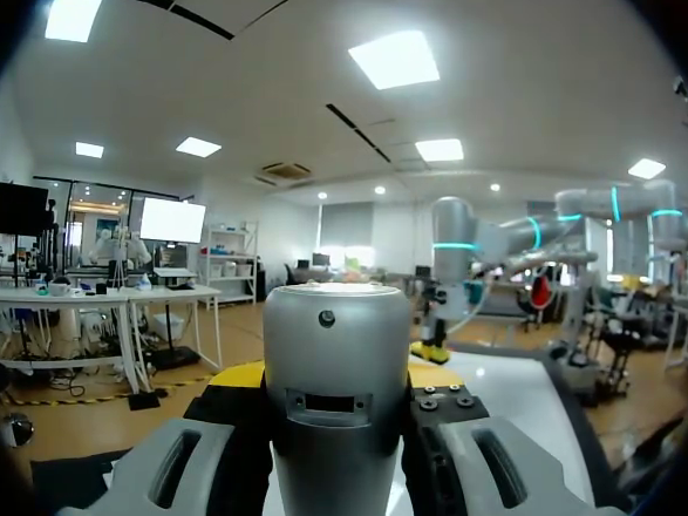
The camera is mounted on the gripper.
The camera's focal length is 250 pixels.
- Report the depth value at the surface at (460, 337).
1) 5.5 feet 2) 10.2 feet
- 2) 10.2 feet
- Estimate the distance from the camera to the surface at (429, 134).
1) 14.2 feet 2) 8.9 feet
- 2) 8.9 feet
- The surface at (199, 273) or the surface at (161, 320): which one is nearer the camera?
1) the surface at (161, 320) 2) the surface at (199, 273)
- 1) the surface at (161, 320)
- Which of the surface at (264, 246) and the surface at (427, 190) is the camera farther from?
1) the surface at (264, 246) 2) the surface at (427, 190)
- 1) the surface at (264, 246)
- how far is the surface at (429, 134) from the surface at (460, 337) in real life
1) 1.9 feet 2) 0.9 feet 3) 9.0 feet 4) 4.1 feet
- 3) 9.0 feet
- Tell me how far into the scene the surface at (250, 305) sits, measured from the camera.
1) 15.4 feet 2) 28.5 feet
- 1) 15.4 feet
